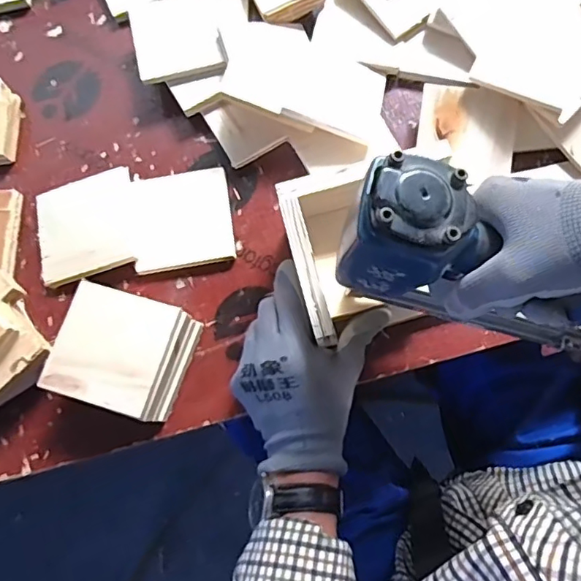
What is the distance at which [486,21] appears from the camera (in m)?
0.50

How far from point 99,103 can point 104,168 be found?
7.5cm

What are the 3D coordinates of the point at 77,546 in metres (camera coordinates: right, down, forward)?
(-0.408, 0.497, 1.117)

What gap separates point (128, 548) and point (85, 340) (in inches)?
31.12

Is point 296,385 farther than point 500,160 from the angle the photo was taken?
No

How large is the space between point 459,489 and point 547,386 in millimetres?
160

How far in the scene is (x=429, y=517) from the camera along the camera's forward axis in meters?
0.46

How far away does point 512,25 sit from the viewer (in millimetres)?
494

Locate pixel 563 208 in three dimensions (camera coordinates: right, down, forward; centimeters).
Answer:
(14.6, -4.4, 27.5)

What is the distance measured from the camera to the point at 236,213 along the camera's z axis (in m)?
0.52

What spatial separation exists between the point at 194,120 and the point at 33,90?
0.17 m

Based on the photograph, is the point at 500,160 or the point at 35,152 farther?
the point at 35,152

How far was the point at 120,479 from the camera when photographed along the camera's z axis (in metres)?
1.12

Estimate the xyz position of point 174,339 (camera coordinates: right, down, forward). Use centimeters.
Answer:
(-9.3, 4.0, 46.0)

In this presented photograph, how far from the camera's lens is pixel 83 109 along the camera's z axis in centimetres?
57.1

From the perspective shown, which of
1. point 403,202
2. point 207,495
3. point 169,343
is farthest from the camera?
point 207,495

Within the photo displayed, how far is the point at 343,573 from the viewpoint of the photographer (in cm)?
36.2

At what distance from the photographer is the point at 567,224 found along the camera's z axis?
270mm

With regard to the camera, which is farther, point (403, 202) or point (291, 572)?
point (291, 572)

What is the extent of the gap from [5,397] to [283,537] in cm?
26.7

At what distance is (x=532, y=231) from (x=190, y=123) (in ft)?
1.25

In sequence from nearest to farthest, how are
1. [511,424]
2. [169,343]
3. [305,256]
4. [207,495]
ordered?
[305,256] < [169,343] < [511,424] < [207,495]

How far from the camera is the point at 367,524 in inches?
20.79
